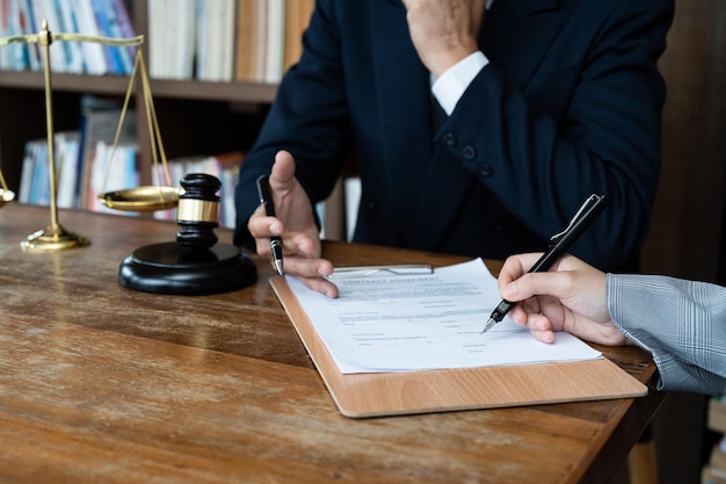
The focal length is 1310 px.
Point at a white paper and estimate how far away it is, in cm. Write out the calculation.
Position in the image: (426, 324)
Opposite edges: (303, 308), (600, 354)
Size in pixels = √((600 - 303)² + (354 - 308)²) = 301 px
Physical size ≈ 23.2 cm
Distance from the camera = focal length · physical size / size in pixels = 1310 · 23.2 / 301 = 101.0 cm
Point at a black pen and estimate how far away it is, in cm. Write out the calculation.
Position in the image: (557, 248)
Opposite edges: (483, 332), (603, 195)
Size in pixels = √((603 - 483)² + (332 - 195)²) = 182 px
Physical size ≈ 14.2 cm
Distance from the camera = focal length · physical size / size in pixels = 1310 · 14.2 / 182 = 102.2 cm
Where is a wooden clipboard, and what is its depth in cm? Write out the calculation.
Position in the image: (455, 381)
Opposite edges: (316, 363), (643, 395)
Size in pixels = √((643 - 316)² + (395 - 363)²) = 329 px
Physical size ≈ 22.4 cm
Distance from the camera = focal length · physical size / size in pixels = 1310 · 22.4 / 329 = 89.2 cm
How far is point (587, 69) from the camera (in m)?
1.387
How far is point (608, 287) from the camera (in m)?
0.988
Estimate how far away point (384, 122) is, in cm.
145.9
